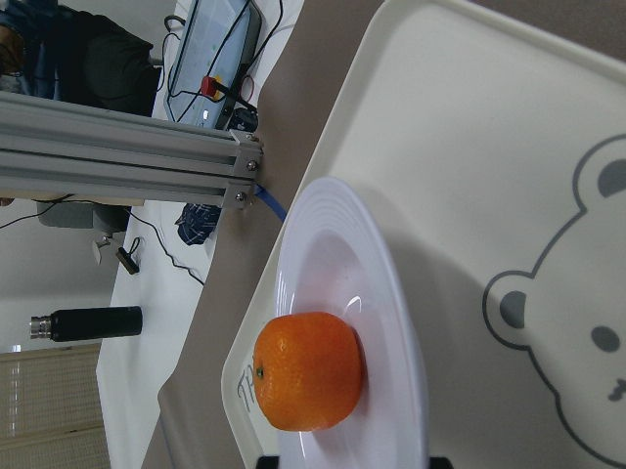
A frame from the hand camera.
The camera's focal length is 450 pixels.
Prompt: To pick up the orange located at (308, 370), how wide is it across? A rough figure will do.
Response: 56 mm

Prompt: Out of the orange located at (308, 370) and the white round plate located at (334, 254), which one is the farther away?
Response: the white round plate

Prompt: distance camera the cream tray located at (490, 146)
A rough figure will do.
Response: 220 mm

